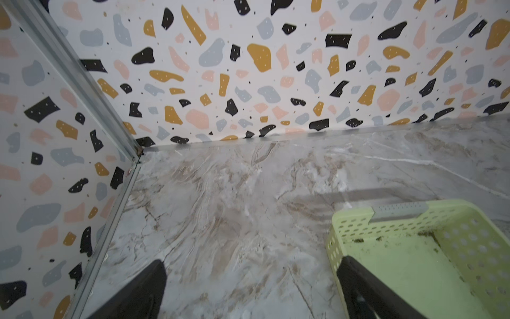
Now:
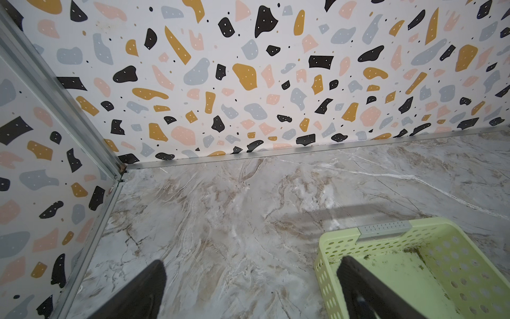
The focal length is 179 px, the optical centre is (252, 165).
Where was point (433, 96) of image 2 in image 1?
[459, 77]
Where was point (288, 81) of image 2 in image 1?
[303, 62]
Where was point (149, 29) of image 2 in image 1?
[166, 9]
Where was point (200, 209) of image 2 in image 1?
[214, 189]
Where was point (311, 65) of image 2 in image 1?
[327, 45]
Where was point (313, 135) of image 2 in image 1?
[327, 120]
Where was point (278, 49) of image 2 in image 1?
[294, 27]
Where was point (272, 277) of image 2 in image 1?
[284, 253]
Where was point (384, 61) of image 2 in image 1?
[406, 39]
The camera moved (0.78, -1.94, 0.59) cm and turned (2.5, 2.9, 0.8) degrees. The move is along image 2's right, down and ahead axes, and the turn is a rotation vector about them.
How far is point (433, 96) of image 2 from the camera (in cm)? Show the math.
Same point in image 1: (459, 77)
Lens distortion: small, but non-square pixels can throw off triangulation
Depth by eye ≈ 45.8 cm
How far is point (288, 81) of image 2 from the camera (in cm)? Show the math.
Same point in image 1: (303, 62)
Lens distortion: small, but non-square pixels can throw off triangulation
Depth by eye ≈ 39.3 cm
